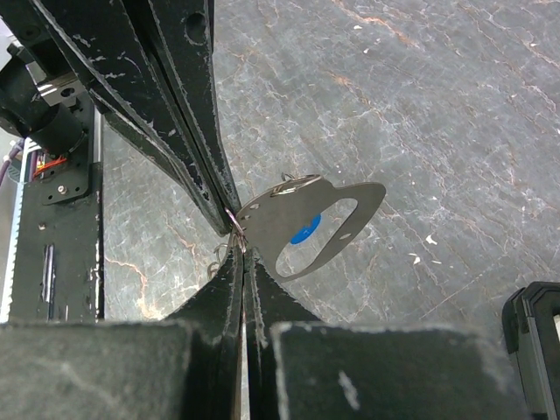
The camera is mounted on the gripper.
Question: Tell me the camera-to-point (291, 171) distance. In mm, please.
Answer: 439 millimetres

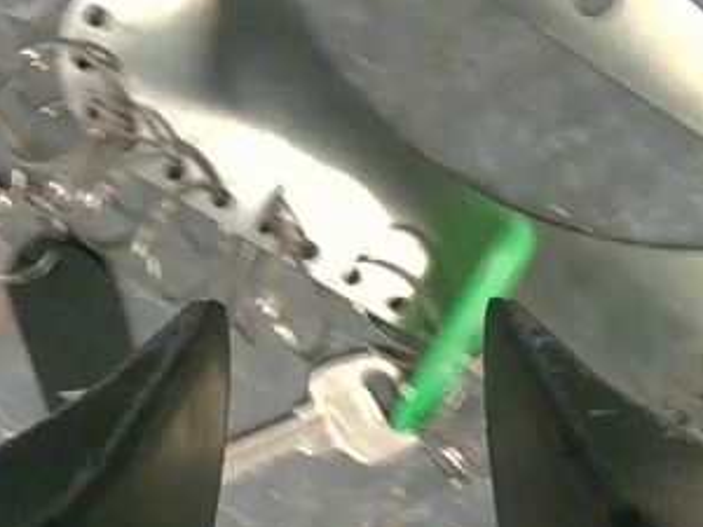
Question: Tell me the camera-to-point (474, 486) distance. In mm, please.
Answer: 227 millimetres

